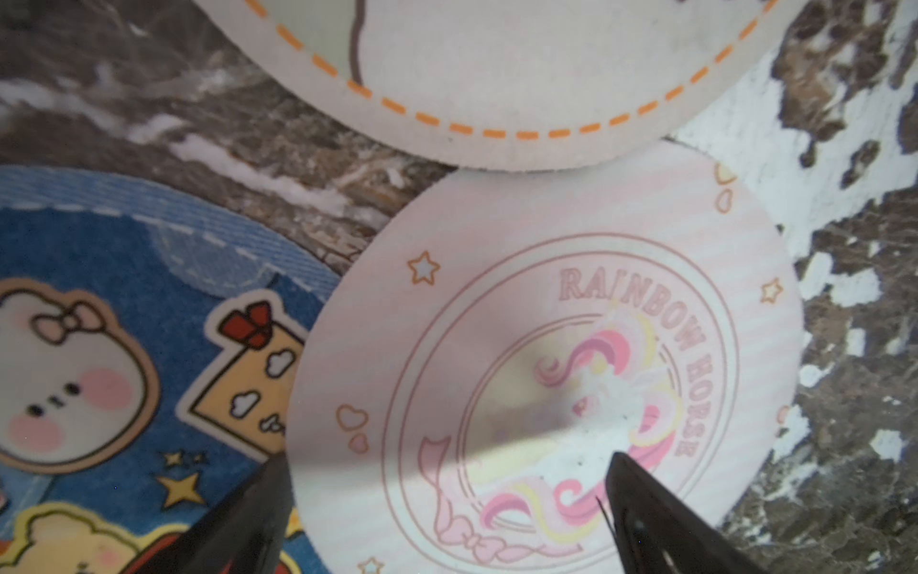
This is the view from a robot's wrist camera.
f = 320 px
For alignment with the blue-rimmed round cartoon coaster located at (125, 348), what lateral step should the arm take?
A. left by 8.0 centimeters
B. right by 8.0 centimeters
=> A
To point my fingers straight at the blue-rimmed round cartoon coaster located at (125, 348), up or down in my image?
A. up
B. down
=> A
